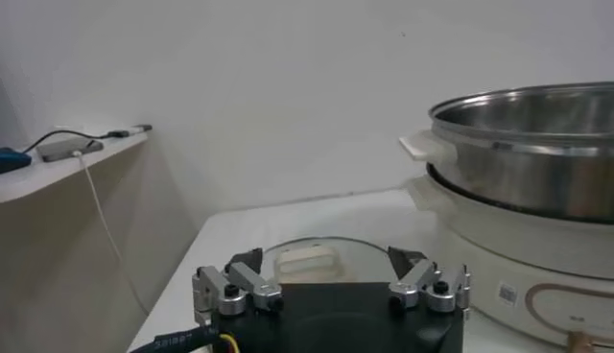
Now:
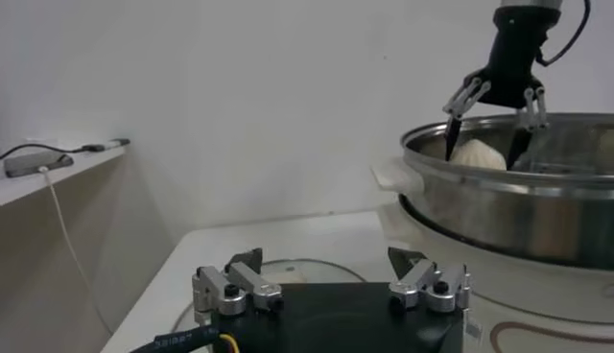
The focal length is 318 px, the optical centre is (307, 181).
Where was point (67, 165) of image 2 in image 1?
[98, 150]
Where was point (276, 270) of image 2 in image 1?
[306, 246]
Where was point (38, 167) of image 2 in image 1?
[72, 151]
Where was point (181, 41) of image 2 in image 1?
[201, 25]
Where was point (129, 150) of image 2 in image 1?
[152, 135]
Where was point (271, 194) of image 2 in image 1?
[291, 176]
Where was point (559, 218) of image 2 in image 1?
[599, 177]
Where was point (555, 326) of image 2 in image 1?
[592, 286]
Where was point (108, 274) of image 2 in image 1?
[135, 258]
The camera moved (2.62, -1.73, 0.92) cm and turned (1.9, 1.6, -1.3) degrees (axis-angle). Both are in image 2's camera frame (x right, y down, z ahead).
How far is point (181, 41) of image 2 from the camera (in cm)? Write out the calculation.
Same point in image 1: (201, 25)
Lens distortion: small
With the camera's turn undone = (201, 25) rotated by (-1.9, -1.6, 1.3) degrees = (196, 34)
Parallax in x = 196 − 181 = 15 px
Pixels from centre = 196 − 307 = -111 px
Depth = (focal length × move right − pixels from centre × move ahead) / parallax = (318 × 2.62 − (-111) × 0.92) / 15 = (833.16 − (-102.12)) / 15 = 935.28 / 15 = 62.4 cm
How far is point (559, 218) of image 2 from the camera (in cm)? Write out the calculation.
Same point in image 1: (599, 177)
Lens distortion: small
With the camera's turn undone = (599, 177) rotated by (-1.9, -1.6, 1.3) degrees = (583, 194)
Parallax in x = 583 − 559 = 24 px
Pixels from centre = 583 − 307 = 276 px
Depth = (focal length × move right − pixels from centre × move ahead) / parallax = (318 × 2.62 − 276 × 0.92) / 24 = (833.16 − 253.92) / 24 = 579.24 / 24 = 24.1 cm
